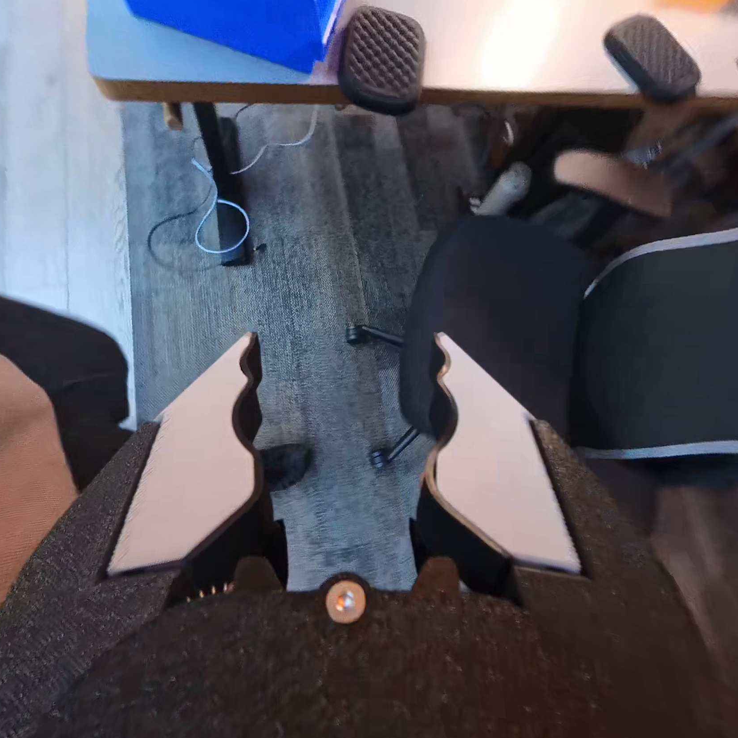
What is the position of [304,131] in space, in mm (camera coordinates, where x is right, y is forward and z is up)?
(-245, 1317, 877)

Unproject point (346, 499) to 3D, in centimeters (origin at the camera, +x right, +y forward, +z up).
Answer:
(-7.0, 106.1, -38.8)

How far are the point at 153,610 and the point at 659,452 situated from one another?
2.239 ft

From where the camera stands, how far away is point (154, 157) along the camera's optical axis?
3.838 feet

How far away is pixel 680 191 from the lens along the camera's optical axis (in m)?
1.06

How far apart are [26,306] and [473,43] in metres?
0.75

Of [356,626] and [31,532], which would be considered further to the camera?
[31,532]

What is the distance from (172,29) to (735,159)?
2.31m

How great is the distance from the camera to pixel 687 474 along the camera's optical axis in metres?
0.58

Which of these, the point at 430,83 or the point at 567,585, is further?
the point at 430,83

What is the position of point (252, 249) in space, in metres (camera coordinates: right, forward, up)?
(-0.393, 1.172, 0.395)

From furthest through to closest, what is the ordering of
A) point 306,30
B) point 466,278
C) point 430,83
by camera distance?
1. point 466,278
2. point 430,83
3. point 306,30

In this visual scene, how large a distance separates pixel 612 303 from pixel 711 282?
142 mm

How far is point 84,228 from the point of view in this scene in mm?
1068

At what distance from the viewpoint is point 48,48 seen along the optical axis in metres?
1.18

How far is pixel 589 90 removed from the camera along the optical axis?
63.7cm

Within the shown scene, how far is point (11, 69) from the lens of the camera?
1.13 meters

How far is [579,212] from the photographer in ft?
3.64

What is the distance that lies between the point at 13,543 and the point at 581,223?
4.448 feet

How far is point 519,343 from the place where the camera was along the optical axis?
77.3 centimetres

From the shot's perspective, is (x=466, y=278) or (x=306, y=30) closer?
(x=306, y=30)

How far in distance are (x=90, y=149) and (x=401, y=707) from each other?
161.3 cm

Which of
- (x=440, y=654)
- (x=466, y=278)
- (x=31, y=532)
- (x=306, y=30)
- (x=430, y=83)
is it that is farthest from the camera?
(x=466, y=278)
